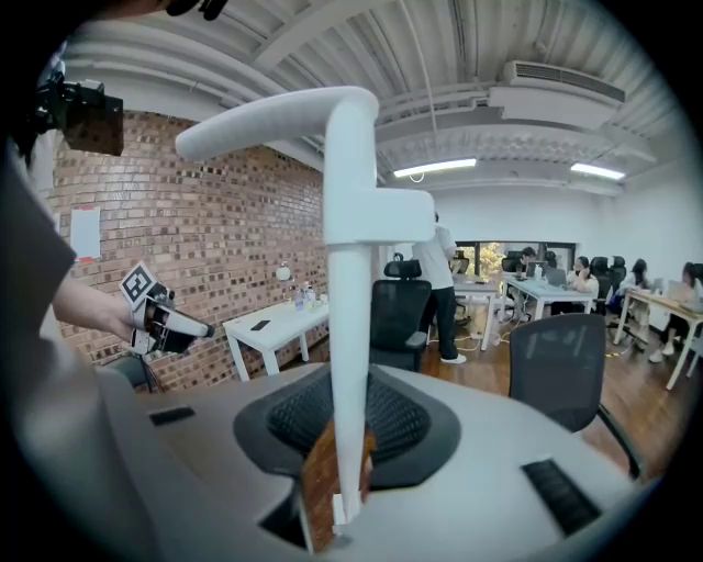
Depth reading at point (270, 246)? Reply in plain English.
Estimated at 150 centimetres.
What is the distance between the camera and point (272, 182)? Reply in plain English.
145 centimetres, roughly.
Estimate depth: point (458, 284). Reply in plain English.
Point (458, 284) sits about 175 centimetres away.
Report the point-to-point distance between point (447, 184) and point (458, 284). Reply in plain English.
It's about 205 centimetres.
Which is more close to camera, point (274, 233) or point (490, 267)? Reply in plain English.
Point (274, 233) is closest.
